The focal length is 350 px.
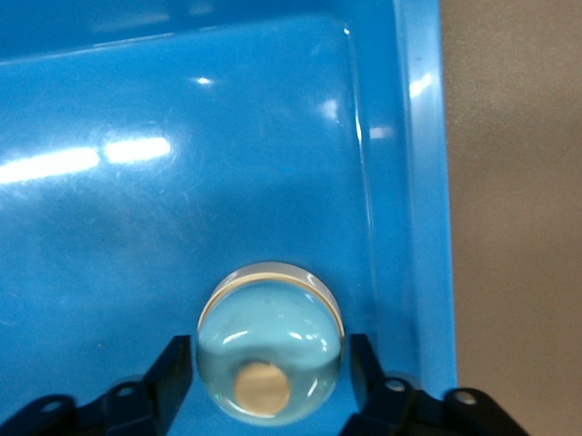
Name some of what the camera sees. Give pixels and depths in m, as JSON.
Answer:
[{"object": "blue bell", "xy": [270, 341], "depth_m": 0.129}]

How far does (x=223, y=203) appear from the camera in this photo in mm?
152

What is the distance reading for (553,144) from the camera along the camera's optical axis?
5.78 inches

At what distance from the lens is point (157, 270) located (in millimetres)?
159

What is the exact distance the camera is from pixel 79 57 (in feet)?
0.475

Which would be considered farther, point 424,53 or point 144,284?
point 144,284

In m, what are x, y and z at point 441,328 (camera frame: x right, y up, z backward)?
(0.056, -0.041, -0.132)

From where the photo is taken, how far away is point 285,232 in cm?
15.4

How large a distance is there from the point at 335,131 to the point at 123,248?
0.107 meters

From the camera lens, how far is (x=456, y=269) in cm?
15.8

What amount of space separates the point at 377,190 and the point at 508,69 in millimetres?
73

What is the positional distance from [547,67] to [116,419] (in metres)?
0.197

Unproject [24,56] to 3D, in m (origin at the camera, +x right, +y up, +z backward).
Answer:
(-0.111, 0.067, -0.144)

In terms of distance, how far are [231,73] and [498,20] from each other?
0.109 metres

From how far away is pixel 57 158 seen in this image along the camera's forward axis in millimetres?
152

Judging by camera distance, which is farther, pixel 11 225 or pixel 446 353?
pixel 11 225

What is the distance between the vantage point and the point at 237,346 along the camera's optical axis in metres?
0.129

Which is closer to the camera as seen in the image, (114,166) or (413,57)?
(413,57)
